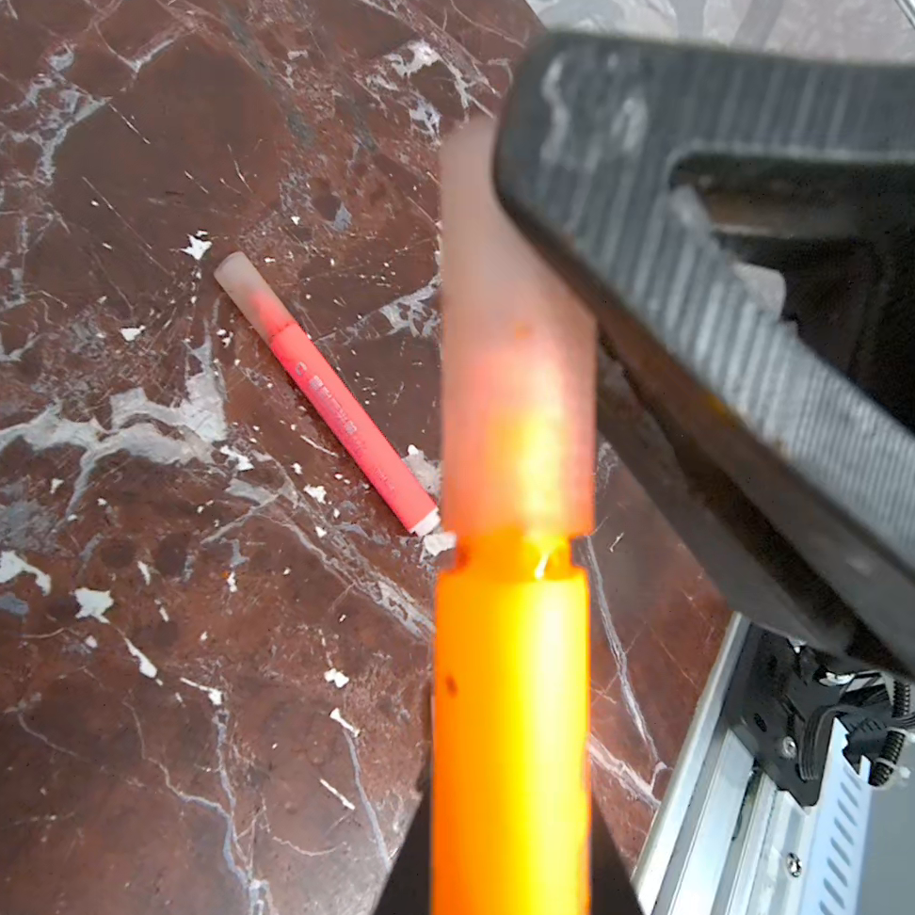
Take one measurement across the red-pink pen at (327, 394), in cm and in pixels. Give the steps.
True span ≈ 13.5 cm
Endpoints: (224, 260), (432, 530)
Span in pixels = √((432 − 224)² + (530 − 260)²) = 341 px
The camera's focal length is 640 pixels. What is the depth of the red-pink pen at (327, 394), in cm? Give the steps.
Distance from the camera = focal length × true span / span in pixels = 640 × 13.5 / 341 = 25.3 cm
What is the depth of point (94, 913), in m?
0.171
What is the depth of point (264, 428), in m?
0.254
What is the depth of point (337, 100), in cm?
35.4
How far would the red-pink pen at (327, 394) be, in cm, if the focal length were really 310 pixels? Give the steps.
Distance from the camera = focal length × true span / span in pixels = 310 × 13.5 / 341 = 12.3 cm
